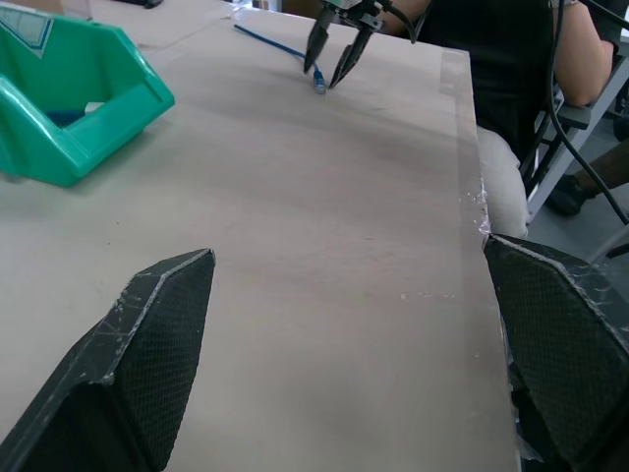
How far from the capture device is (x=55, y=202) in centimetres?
24.8

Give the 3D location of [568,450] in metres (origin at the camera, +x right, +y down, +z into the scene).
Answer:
(0.044, 0.037, 0.066)

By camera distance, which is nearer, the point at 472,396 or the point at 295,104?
the point at 472,396

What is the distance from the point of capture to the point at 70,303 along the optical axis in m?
0.193

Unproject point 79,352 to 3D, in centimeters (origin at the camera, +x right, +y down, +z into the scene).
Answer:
(-3.7, 1.8, 6.0)

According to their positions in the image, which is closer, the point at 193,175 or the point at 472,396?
the point at 472,396

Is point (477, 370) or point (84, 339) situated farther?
point (477, 370)

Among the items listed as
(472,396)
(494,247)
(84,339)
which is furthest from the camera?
(472,396)

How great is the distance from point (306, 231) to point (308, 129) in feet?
0.464

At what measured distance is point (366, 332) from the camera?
197 mm

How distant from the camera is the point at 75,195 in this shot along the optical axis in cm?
25.5

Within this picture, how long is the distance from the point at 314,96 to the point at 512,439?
353 millimetres

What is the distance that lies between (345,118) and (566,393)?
0.347 meters

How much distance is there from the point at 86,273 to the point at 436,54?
1.858 ft

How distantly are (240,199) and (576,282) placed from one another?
226mm

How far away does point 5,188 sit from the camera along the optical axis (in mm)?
253

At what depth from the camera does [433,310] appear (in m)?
0.213

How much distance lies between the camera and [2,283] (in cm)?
19.7

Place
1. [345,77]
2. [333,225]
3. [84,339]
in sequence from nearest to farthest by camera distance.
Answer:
[84,339], [333,225], [345,77]

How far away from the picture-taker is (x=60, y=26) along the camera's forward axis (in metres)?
0.290

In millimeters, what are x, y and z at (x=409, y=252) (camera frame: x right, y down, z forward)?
(60, 9, 247)

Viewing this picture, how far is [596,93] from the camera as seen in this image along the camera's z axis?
2.766 ft

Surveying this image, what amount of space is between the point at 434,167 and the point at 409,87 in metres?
0.178
